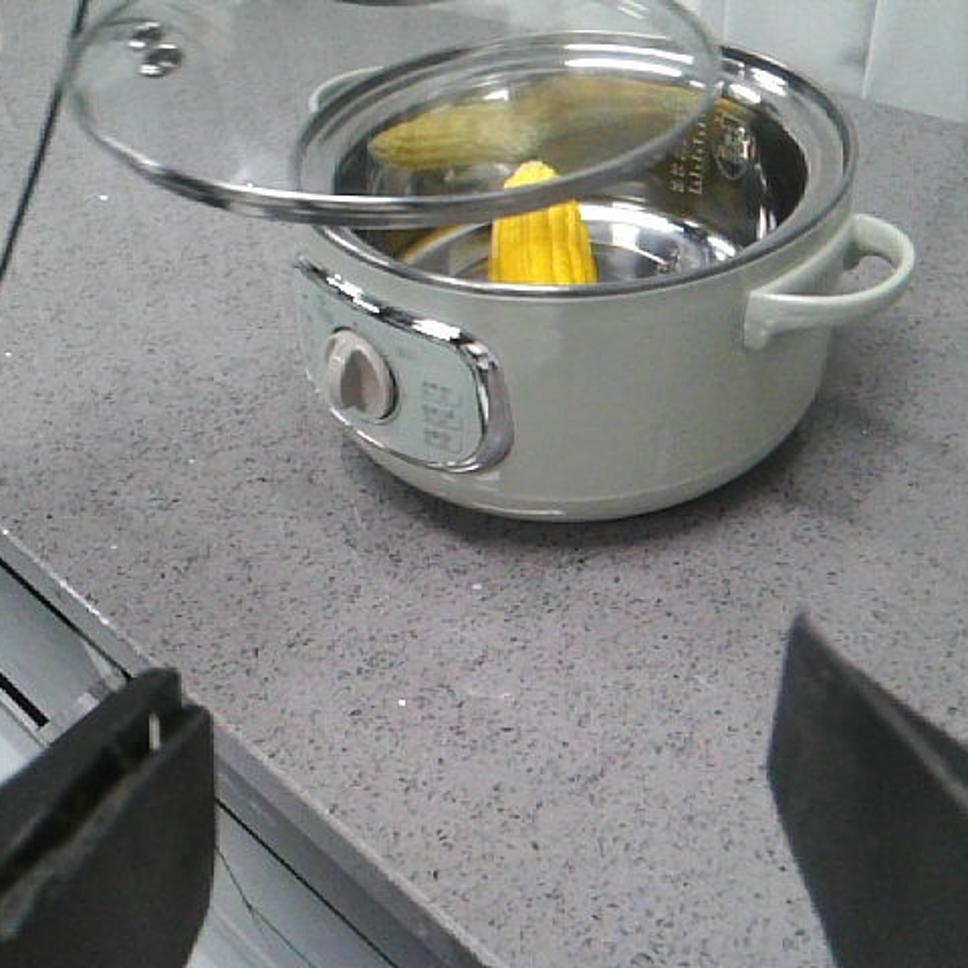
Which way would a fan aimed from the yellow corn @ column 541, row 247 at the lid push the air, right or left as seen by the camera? left
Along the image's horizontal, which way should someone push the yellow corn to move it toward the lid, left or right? left
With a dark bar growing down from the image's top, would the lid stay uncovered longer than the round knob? no
